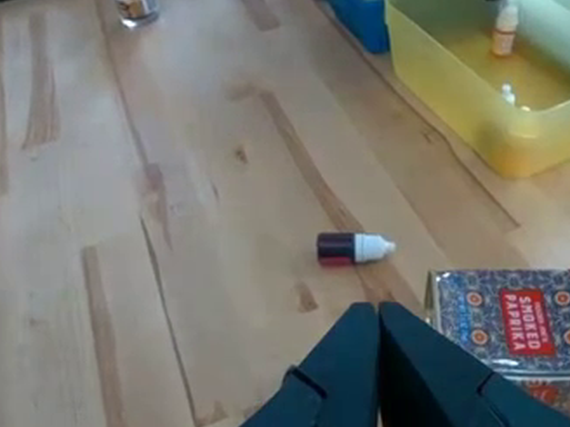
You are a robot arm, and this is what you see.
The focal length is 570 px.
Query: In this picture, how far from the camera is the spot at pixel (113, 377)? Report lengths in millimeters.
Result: 327mm
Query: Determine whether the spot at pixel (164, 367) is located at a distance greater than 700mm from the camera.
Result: No
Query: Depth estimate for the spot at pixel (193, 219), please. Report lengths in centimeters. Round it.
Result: 40cm
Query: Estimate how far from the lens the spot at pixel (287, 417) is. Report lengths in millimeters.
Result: 63mm
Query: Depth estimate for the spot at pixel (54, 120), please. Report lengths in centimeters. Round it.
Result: 50cm
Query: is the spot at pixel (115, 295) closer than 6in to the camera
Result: No
